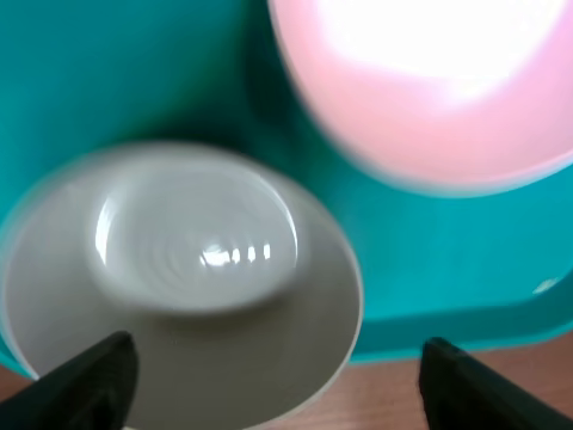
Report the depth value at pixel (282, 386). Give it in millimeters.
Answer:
That's 160 mm.
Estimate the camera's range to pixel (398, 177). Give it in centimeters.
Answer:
The depth is 11.5 cm.
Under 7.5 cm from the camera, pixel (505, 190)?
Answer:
nope
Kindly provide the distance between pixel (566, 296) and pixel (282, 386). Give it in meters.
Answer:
0.150 m
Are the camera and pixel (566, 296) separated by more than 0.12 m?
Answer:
yep
